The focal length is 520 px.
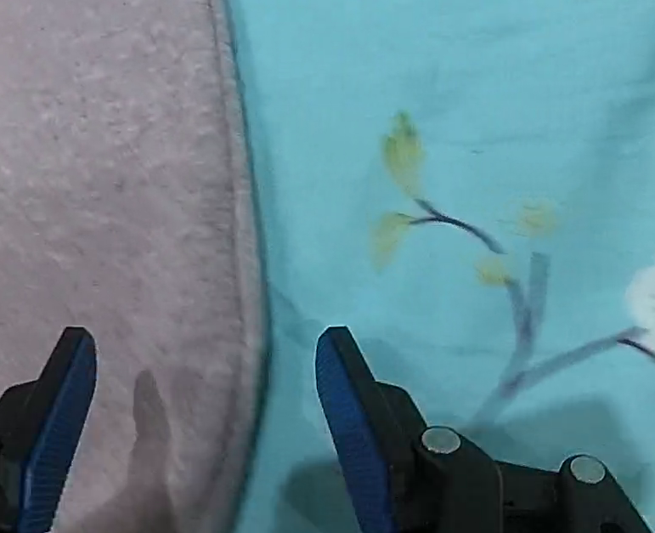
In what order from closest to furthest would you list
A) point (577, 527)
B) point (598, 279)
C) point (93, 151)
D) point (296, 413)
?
point (577, 527) < point (598, 279) < point (296, 413) < point (93, 151)

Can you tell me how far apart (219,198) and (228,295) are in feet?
0.090

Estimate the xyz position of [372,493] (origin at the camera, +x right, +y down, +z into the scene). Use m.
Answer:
(0.009, 0.038, 0.082)

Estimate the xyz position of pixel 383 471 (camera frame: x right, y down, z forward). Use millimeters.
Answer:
(10, 32, 79)

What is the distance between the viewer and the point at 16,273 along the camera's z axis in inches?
6.62

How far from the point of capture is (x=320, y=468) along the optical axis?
0.135 m

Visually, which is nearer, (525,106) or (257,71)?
(525,106)

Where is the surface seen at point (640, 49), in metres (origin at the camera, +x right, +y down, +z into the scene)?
(0.087, -0.052, 0.112)

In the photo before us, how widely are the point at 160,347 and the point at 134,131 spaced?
2.74 inches

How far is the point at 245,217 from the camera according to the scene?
0.141 meters

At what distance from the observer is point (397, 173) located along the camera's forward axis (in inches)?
5.20

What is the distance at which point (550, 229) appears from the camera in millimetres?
120

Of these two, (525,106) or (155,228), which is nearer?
(525,106)

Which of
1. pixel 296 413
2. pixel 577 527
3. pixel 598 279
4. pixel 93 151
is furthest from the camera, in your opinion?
pixel 93 151

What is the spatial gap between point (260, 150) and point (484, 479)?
0.344ft

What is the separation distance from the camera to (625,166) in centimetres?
11.4

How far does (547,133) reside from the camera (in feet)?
0.396

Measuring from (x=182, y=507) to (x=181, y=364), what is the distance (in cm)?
4.6

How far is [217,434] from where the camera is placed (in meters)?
0.139

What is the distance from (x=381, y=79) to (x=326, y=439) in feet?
0.318

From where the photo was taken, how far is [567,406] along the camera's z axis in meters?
0.116

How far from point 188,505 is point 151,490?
13 millimetres

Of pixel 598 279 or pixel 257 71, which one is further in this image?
pixel 257 71
